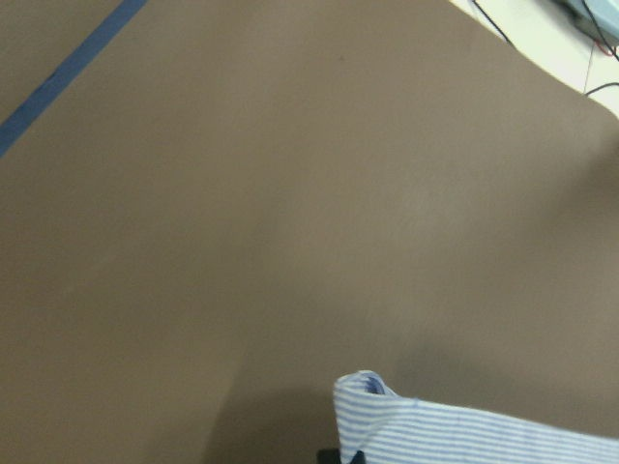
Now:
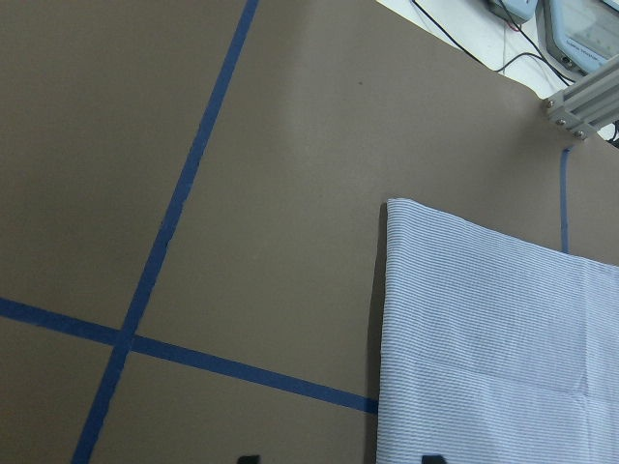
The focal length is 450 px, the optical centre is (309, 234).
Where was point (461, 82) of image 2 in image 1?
[505, 87]
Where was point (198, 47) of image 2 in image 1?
out of view
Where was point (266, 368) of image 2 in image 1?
out of view
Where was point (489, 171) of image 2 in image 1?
[526, 219]
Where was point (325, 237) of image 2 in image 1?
[208, 277]
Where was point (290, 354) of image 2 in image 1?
out of view
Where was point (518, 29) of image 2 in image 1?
[612, 53]
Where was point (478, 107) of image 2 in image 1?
[524, 126]
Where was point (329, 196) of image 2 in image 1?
[236, 214]
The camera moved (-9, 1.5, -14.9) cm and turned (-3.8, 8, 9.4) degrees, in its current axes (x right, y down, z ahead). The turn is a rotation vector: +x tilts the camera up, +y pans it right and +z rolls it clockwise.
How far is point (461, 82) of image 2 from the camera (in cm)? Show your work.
In image 1: (505, 87)
Lens distortion: small
Without the rotation = (505, 87) rotated by (3.8, -8, -9.4) degrees = (410, 36)
Disparity in x = 410 - 461 = -51 px
Pixels from centre = 410 - 309 = 101 px
Depth = (focal length · move right - pixels from centre · move ahead) / disparity = (450 · (-9) - 101 · (-14.9)) / (-51) = (-4050 - (-1504.9)) / (-51) = -2545.1 / (-51) = 49.9 cm
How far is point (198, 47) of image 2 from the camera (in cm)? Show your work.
In image 1: out of view, so can't triangulate
Estimated depth ≈ 36.7 cm
